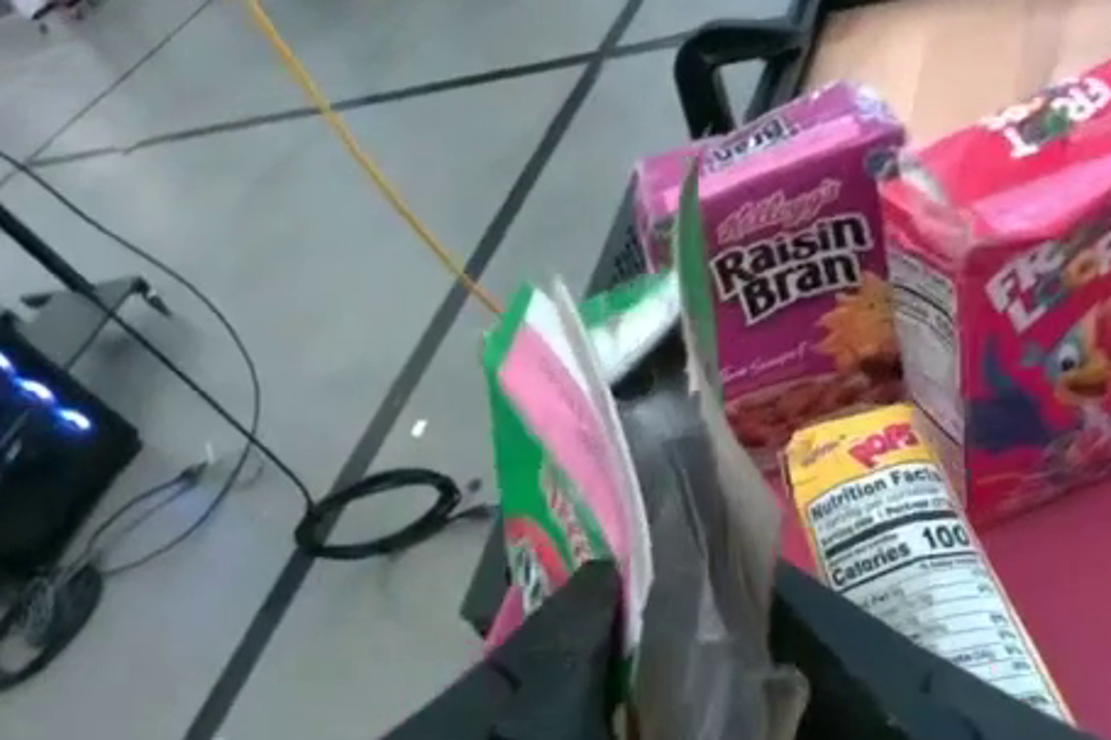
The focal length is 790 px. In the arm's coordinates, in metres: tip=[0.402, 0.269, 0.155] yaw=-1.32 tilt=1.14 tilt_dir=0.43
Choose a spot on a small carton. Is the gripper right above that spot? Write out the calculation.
Small carton: at (562, 465)
Spot straight below the gripper: (680, 586)
Error right in the picture ≈ -0.010 m
Error up in the picture ≈ 0.010 m
Picture right, in the arm's axes = (cos(yaw), sin(yaw)) = (cos(-1.32), sin(-1.32)) = (0.248, -0.969)
Picture up, in the arm's axes = (-sin(yaw), cos(yaw)) = (0.969, 0.248)
Move = error right * picture right + error up * picture up = -0.010 * (0.248, -0.969) + 0.010 * (0.969, 0.248) = (0.007, 0.012) m
New position = tip + move = (0.402, 0.269) + (0.007, 0.012) = (0.409, 0.281) m
Length of the move = sqrt(0.007^2 + 0.012^2) = 0.014 m
Lined up (within 0.02 m)? 0.014 < 0.02, so yes
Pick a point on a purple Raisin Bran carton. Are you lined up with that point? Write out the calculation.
Purple Raisin Bran carton: at (789, 233)
Spot straight below the gripper: (680, 586)
Error right in the picture ≈ 0.029 m
Error up in the picture ≈ 0.136 m
Picture right, in the arm's axes = (cos(yaw), sin(yaw)) = (cos(-1.32), sin(-1.32)) = (0.248, -0.969)
Picture up, in the arm's axes = (-sin(yaw), cos(yaw)) = (0.969, 0.248)
Move = error right * picture right + error up * picture up = 0.029 * (0.248, -0.969) + 0.136 * (0.969, 0.248) = (0.139, 0.006) m
New position = tip + move = (0.402, 0.269) + (0.139, 0.006) = (0.541, 0.275) m
Length of the move = sqrt(0.139^2 + 0.006^2) = 0.139 m
Lined up (within 0.02 m)? 0.139 >= 0.02, so no
